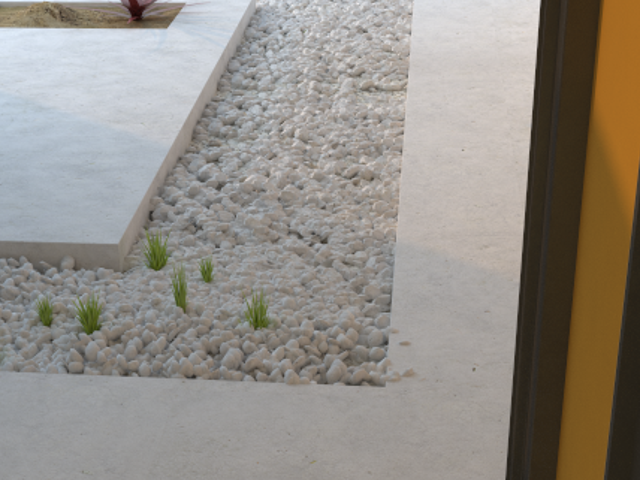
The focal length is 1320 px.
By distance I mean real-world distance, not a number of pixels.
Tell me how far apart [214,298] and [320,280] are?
1.09ft

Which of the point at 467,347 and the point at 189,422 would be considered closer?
the point at 189,422

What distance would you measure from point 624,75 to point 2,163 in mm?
3628

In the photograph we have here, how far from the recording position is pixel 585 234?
5.04 ft

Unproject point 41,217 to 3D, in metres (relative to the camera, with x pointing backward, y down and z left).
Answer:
(-4.17, -0.07, 0.89)

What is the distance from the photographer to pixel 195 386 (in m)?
3.28

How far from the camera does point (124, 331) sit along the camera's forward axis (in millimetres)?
3544

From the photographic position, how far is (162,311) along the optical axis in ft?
12.2

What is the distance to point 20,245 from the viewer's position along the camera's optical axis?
399 cm

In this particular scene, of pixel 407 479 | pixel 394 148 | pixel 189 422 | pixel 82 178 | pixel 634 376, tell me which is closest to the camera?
pixel 634 376

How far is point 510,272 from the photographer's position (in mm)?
3908

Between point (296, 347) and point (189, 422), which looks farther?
point (296, 347)

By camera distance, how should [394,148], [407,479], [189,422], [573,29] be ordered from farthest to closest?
[394,148], [189,422], [407,479], [573,29]

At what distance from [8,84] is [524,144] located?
216 cm

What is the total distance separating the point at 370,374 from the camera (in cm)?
335

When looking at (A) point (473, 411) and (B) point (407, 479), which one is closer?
(B) point (407, 479)

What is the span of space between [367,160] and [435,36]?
170 centimetres

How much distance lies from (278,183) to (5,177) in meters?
0.94

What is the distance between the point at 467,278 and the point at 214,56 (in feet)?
7.93

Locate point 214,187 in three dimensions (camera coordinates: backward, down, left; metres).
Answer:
(-4.67, -0.18, 0.37)

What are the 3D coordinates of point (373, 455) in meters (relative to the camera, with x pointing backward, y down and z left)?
(-2.99, 0.49, -0.12)

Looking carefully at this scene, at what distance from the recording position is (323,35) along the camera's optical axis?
657 centimetres

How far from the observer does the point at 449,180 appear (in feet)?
15.2
